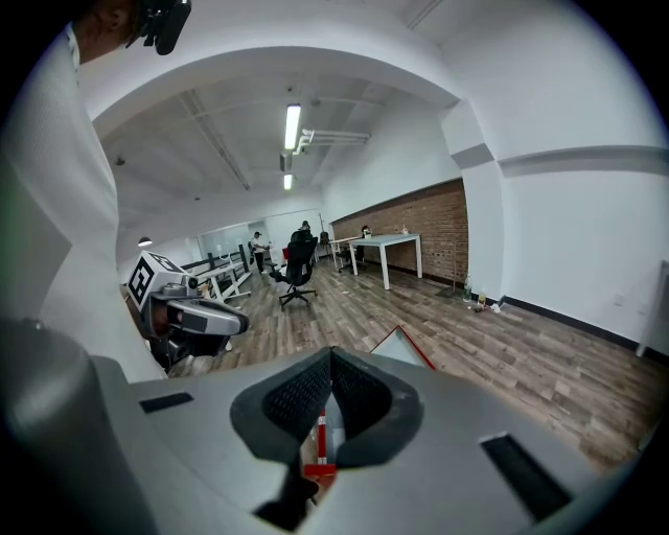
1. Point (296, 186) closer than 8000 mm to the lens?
Yes.
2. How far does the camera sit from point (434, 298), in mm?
Roughly 1719 mm.
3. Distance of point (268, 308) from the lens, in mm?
2331 mm.
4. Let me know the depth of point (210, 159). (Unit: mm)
Around 2781 mm.
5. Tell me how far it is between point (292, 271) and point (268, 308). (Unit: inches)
Just about 31.9 in.
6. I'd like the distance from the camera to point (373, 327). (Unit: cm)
Depth: 147.0 cm.
